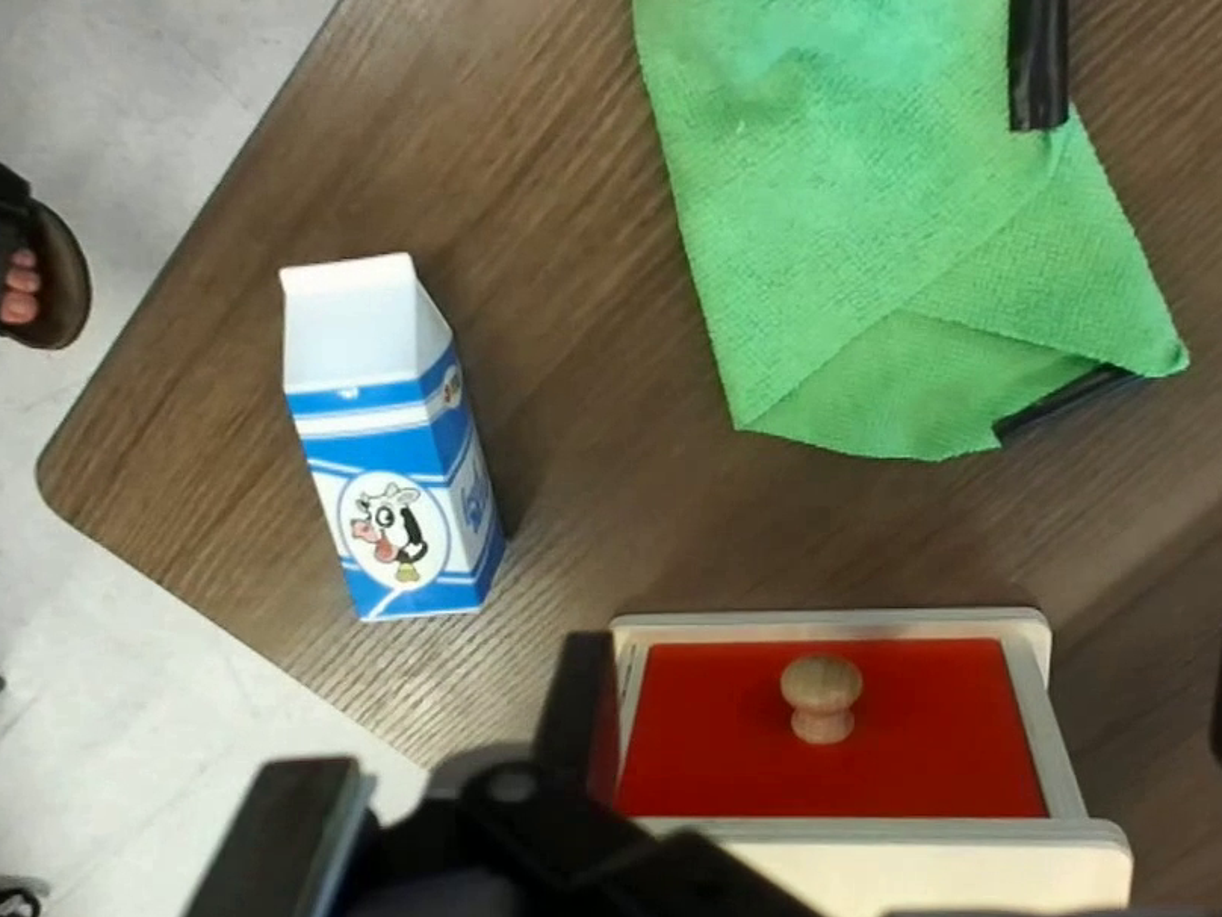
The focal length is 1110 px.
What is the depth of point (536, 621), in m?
0.390
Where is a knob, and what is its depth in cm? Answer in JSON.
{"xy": [821, 681], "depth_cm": 31.7}
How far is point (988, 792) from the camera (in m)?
0.291
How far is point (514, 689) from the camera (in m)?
0.405
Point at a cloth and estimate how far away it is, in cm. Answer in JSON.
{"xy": [870, 227], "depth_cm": 30.3}
